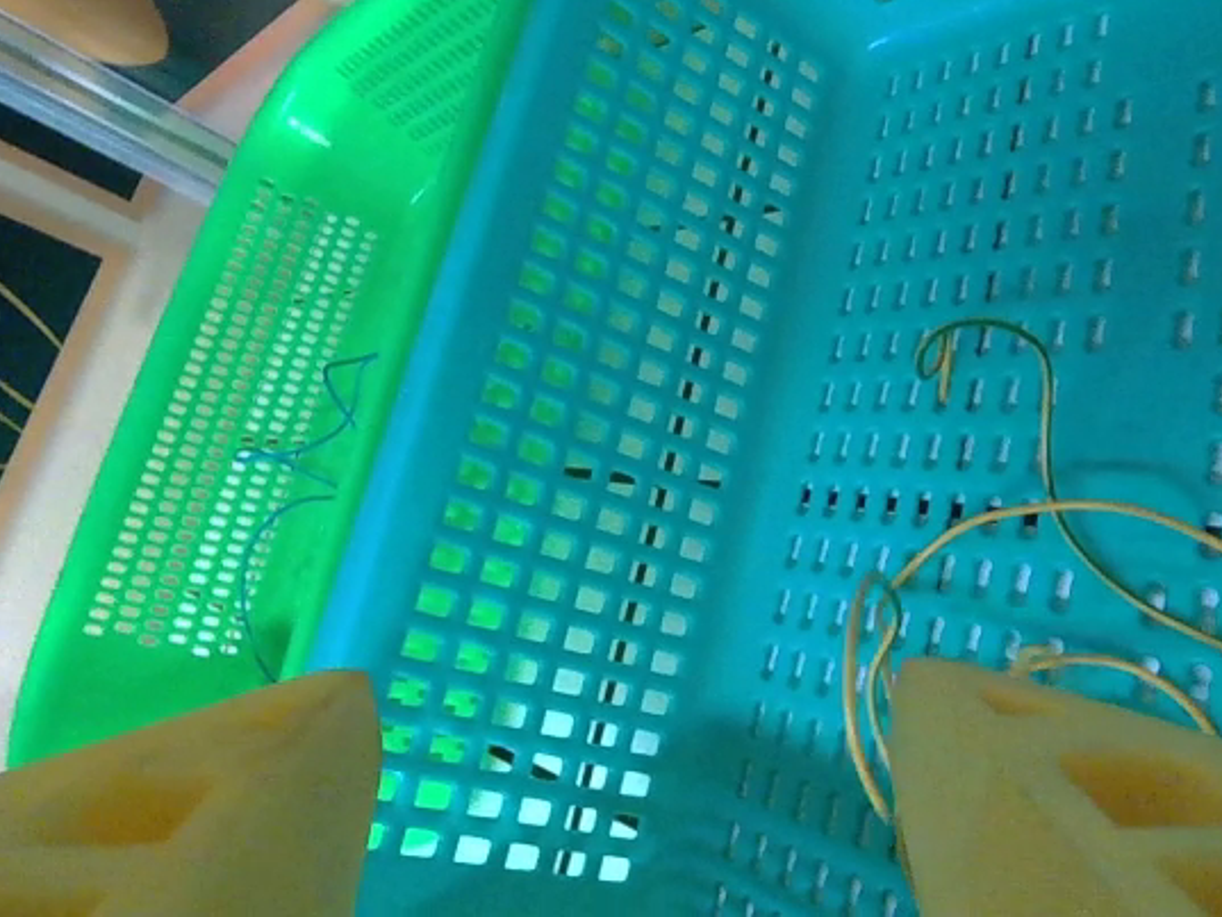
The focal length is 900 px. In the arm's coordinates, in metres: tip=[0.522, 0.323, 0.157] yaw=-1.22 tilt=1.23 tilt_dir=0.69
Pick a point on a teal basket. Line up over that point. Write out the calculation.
Teal basket: pixel (631, 283)
Spot straight below the gripper: (1110, 850)
Error right in the image ≈ -0.059 m
Error up in the image ≈ 0.143 m
Image right, in the arm's axes = (cos(yaw), sin(yaw)) = (cos(-1.22), sin(-1.22)) = (0.344, -0.939)
Image up, in the arm's axes = (-sin(yaw), cos(yaw)) = (0.939, 0.344)
Move = error right * image right + error up * image up = -0.059 * (0.344, -0.939) + 0.143 * (0.939, 0.344) = (0.114, 0.105) m
Goal = tip + move = (0.522, 0.323) + (0.114, 0.105) = (0.636, 0.428) m
Length of the move = sqrt(0.114^2 + 0.105^2) = 0.155 m
Lined up before the move (within 0.02 m)? 0.155 >= 0.02, so no
